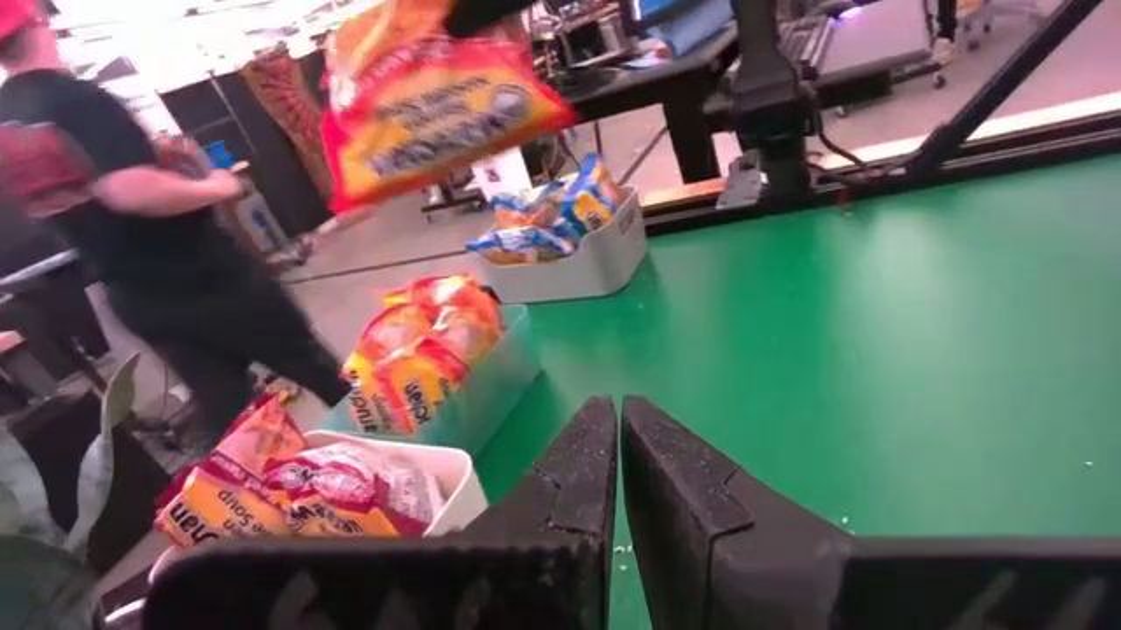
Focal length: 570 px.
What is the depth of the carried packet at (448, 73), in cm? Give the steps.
True span ≈ 11.6 cm
Edges: (322, 127), (527, 40)
Span in the image = √((527 - 322)² + (127 - 40)²) = 223 px
Distance = focal length × true span / span in the image = 570 × 11.6 / 223 = 29.7 cm
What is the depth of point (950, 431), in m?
0.34
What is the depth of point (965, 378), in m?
0.36
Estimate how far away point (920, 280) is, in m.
0.47
